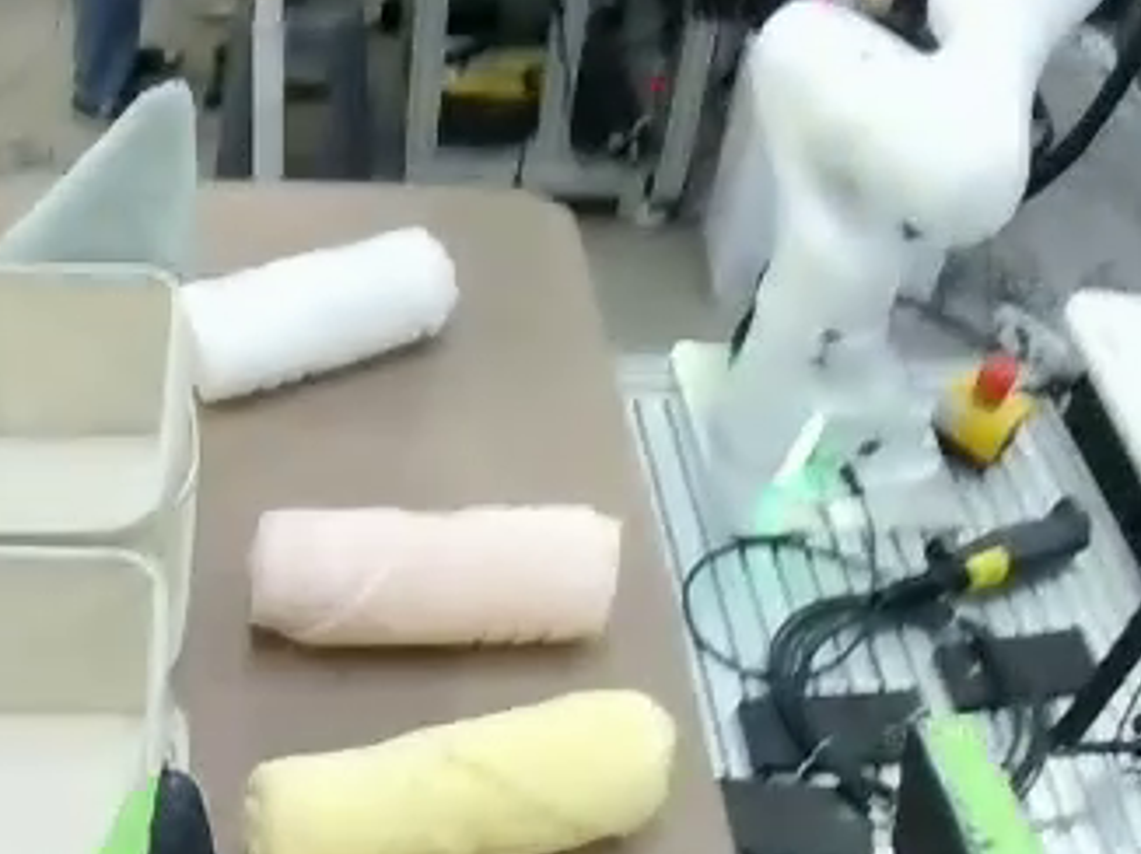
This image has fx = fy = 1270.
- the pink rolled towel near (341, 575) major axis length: 21.4 centimetres
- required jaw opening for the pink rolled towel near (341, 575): 7.7 centimetres
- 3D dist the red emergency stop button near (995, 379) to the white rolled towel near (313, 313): 64.3 centimetres
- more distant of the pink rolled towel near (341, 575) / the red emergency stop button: the red emergency stop button
